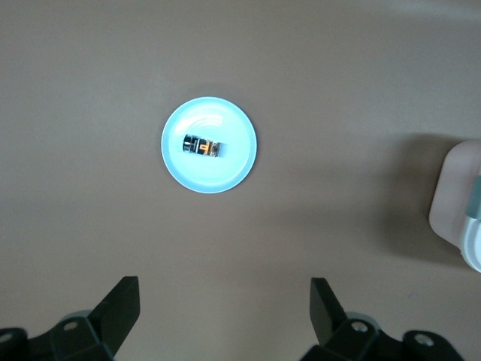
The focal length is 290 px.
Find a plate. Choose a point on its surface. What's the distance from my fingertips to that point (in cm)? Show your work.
Where the fingertips would meet: at (224, 293), depth ≈ 16.4 cm
Plate: at (234, 168), depth ≈ 58.2 cm
Ahead = object depth - fingertip depth = 58.2 - 16.4 = 41.8 cm
Right of the fingertips ≈ -0.6 cm
Down from the fingertips ≈ -9.3 cm
Total distance = sqrt(ahead^2 + right^2 + down^2) = sqrt(41.8^2 + (-0.6)^2 + (-9.3)^2) = 42.8 cm
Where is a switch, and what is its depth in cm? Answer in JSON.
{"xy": [201, 146], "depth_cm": 55.0}
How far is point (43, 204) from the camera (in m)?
0.610
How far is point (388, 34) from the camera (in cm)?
54.2
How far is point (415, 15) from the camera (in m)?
0.536
